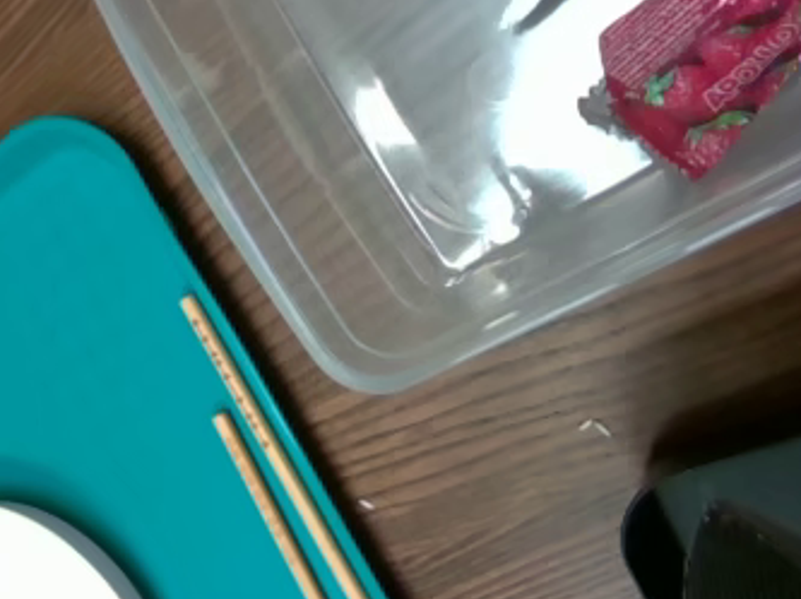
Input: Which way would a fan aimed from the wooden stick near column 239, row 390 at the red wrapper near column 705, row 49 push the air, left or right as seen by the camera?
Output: right
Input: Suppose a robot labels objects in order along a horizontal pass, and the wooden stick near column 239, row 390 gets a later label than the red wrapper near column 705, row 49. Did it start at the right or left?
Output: right
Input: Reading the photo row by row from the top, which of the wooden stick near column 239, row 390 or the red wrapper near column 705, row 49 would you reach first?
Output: the red wrapper
